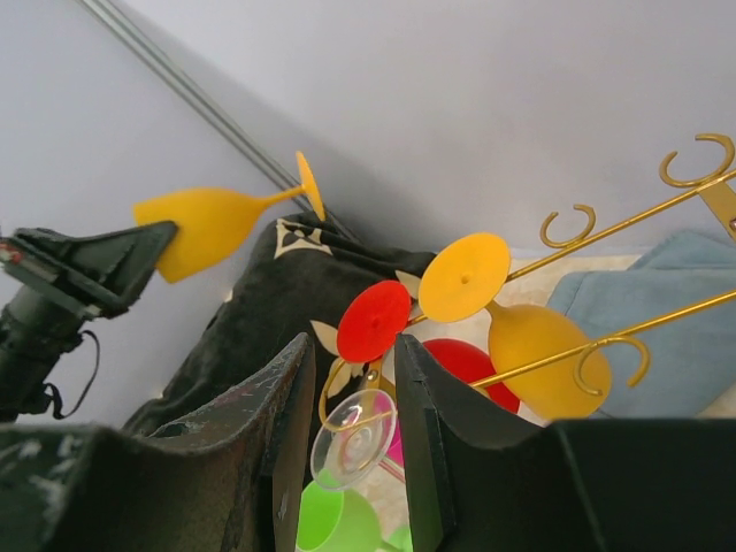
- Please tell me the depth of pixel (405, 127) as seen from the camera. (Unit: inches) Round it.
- 27 inches
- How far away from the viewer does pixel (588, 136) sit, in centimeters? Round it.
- 54 centimeters
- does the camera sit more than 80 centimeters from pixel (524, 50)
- no
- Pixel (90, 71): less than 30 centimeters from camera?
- no
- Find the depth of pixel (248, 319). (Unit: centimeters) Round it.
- 81 centimeters
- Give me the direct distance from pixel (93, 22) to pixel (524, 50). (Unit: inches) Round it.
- 30 inches
